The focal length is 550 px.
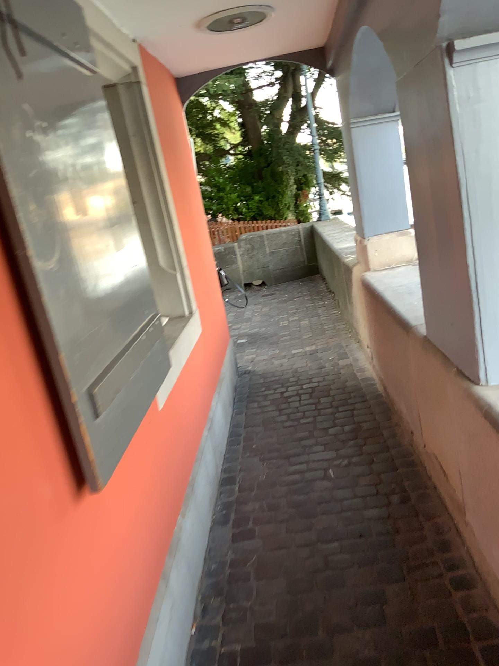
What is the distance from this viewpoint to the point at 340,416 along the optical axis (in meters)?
3.27

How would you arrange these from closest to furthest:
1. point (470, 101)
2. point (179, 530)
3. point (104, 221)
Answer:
1. point (470, 101)
2. point (104, 221)
3. point (179, 530)

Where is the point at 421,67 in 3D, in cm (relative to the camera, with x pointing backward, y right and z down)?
(-159, 49, -75)

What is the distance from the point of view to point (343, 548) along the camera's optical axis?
2.14 metres

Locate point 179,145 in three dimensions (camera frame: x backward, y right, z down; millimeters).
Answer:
(-3527, -453, -1180)

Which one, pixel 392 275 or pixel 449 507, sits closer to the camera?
pixel 449 507

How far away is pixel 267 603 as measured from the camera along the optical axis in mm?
1946

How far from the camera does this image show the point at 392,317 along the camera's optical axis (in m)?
2.71

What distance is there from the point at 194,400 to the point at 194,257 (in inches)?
39.0

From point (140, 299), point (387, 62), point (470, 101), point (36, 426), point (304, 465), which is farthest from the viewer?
point (387, 62)

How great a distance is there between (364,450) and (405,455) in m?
0.21

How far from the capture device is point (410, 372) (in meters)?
2.38

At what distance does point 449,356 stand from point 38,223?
1315 millimetres

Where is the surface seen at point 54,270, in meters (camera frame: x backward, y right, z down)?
(-1.22, -0.43, -0.13)

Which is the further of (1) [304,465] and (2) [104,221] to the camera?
(1) [304,465]

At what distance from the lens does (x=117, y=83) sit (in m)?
2.56

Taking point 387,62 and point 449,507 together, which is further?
point 387,62

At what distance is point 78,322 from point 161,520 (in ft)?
2.94

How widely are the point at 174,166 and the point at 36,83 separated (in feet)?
6.68

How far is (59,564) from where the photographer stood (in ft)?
3.72

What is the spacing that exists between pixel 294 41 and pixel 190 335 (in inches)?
76.1

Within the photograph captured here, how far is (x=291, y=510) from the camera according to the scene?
245 cm

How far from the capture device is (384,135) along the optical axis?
137 inches
